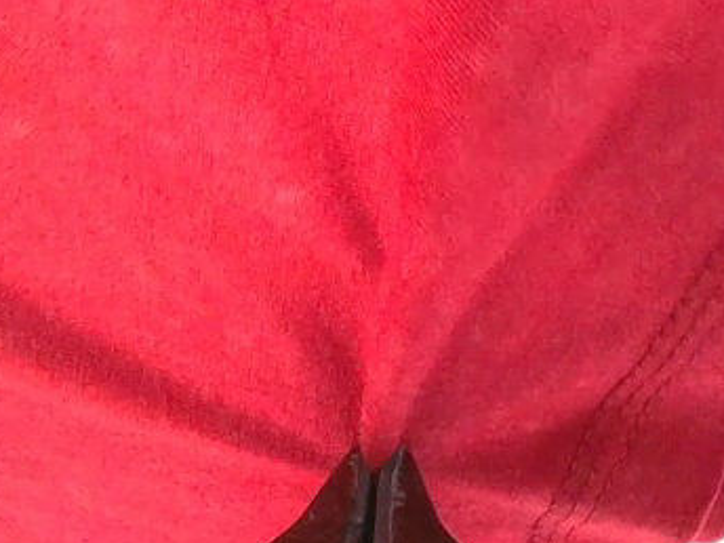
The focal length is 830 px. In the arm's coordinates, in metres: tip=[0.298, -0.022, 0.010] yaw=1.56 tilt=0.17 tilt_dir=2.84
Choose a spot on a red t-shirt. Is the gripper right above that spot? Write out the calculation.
Red t-shirt: at (150, 188)
Going straight down, the gripper lands at: (378, 433)
Offset right in the picture ≈ -0.034 m
Offset up in the picture ≈ 0.050 m
Picture right, in the arm's axes = (cos(yaw), sin(yaw)) = (cos(1.56), sin(1.56)) = (0.011, 1.000)
Picture up, in the arm's axes = (-sin(yaw), cos(yaw)) = (-1.000, 0.011)
Move = offset right × picture right + offset up × picture up = -0.034 × (0.011, 1.000) + 0.050 × (-1.000, 0.011) = (-0.050, -0.033) m
New position = tip + move = (0.298, -0.022) + (-0.050, -0.033) = (0.248, -0.055) m
Length of the move = √((-0.050)² + (-0.033)²) = 0.060 m
Lined up (within 0.02 m)? 0.060 ≥ 0.02, so no
